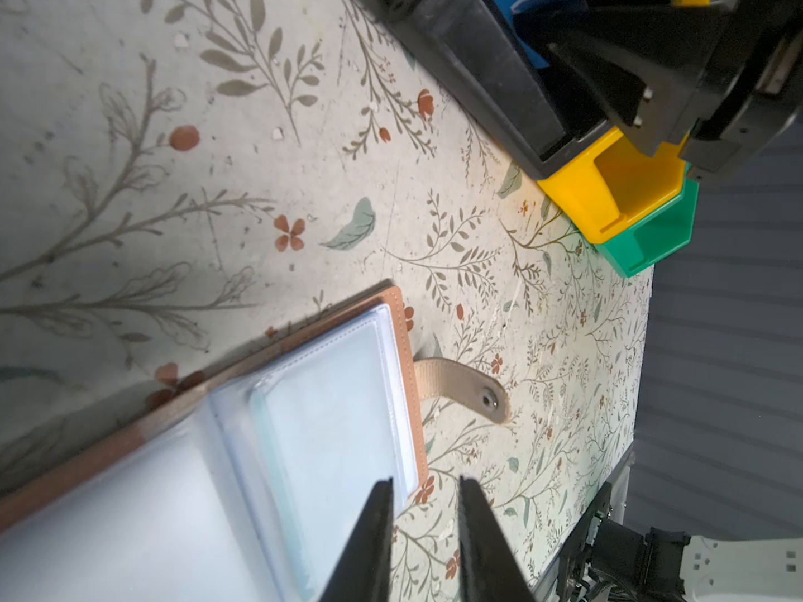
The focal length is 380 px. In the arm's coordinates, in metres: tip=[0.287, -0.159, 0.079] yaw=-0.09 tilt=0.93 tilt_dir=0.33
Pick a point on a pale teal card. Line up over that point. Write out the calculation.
Pale teal card: at (334, 416)
Where the gripper would land: (306, 431)
Offset right in the picture ≈ 0.011 m
Offset up in the picture ≈ 0.001 m
Picture right, in the arm's axes = (cos(yaw), sin(yaw)) = (cos(-0.09), sin(-0.09)) = (0.996, -0.090)
Picture up, in the arm's axes = (-sin(yaw), cos(yaw)) = (0.090, 0.996)
Move = offset right × picture right + offset up × picture up = 0.011 × (0.996, -0.090) + 0.001 × (0.090, 0.996) = (0.011, 0.000) m
New position = tip + move = (0.287, -0.159) + (0.011, 0.000) = (0.298, -0.159) m
Length of the move = √(0.011² + 0.000²) = 0.011 m
Lined up to begin with (within 0.02 m)? 0.011 < 0.02, so yes
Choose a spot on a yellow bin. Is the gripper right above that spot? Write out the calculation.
Yellow bin: at (583, 196)
Where the gripper would land: (306, 431)
Offset right in the picture ≈ 0.191 m
Offset up in the picture ≈ 0.083 m
Picture right, in the arm's axes = (cos(yaw), sin(yaw)) = (cos(-0.09), sin(-0.09)) = (0.996, -0.090)
Picture up, in the arm's axes = (-sin(yaw), cos(yaw)) = (0.090, 0.996)
Move = offset right × picture right + offset up × picture up = 0.191 × (0.996, -0.090) + 0.083 × (0.090, 0.996) = (0.198, 0.065) m
New position = tip + move = (0.287, -0.159) + (0.198, 0.065) = (0.485, -0.094) m
Length of the move = √(0.198² + 0.065²) = 0.208 m
Lined up (within 0.02 m)? 0.208 ≥ 0.02, so no
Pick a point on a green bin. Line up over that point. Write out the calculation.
Green bin: at (653, 235)
Where the gripper would land: (306, 431)
Offset right in the picture ≈ 0.376 m
Offset up in the picture ≈ 0.057 m
Picture right, in the arm's axes = (cos(yaw), sin(yaw)) = (cos(-0.09), sin(-0.09)) = (0.996, -0.090)
Picture up, in the arm's axes = (-sin(yaw), cos(yaw)) = (0.090, 0.996)
Move = offset right × picture right + offset up × picture up = 0.376 × (0.996, -0.090) + 0.057 × (0.090, 0.996) = (0.380, 0.023) m
New position = tip + move = (0.287, -0.159) + (0.380, 0.023) = (0.667, -0.136) m
Length of the move = √(0.380² + 0.023²) = 0.381 m
Lined up to begin with (within 0.02 m)? 0.381 ≥ 0.02, so no
